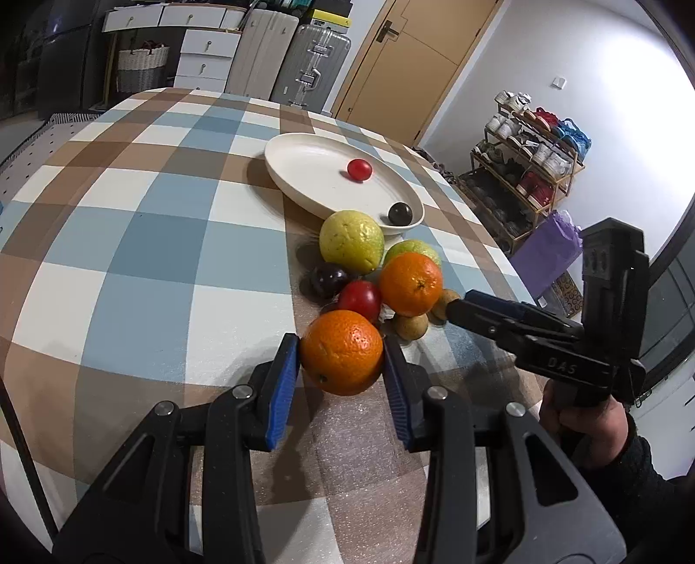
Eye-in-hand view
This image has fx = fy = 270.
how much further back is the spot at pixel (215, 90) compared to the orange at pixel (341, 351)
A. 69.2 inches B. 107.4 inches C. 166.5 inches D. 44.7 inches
D
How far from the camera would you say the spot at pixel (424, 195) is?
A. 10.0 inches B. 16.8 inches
B
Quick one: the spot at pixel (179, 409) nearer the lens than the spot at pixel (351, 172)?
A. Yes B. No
A
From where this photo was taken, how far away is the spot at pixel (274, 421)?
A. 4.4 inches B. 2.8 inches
B
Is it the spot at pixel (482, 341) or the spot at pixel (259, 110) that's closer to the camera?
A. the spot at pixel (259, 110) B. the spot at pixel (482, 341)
B
